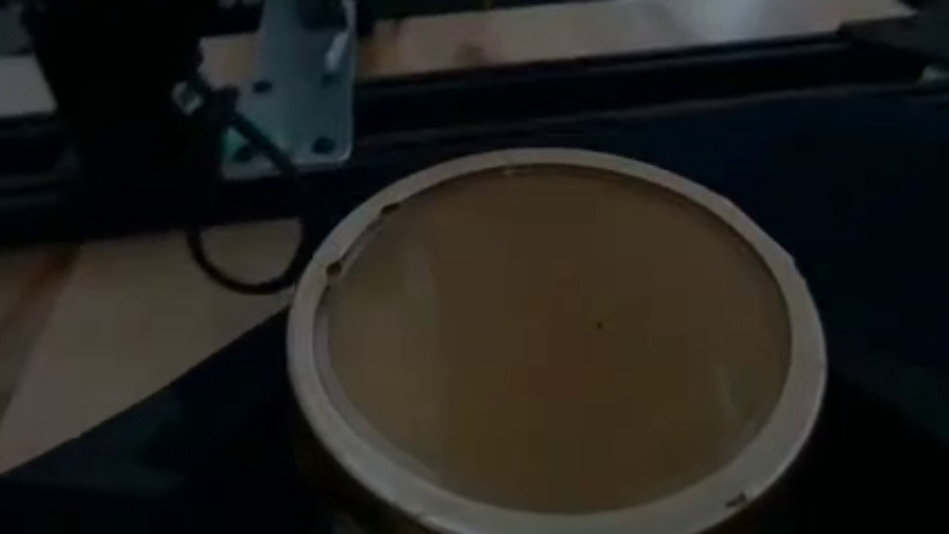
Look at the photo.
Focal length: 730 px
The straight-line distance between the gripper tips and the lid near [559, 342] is 0.7 inches.
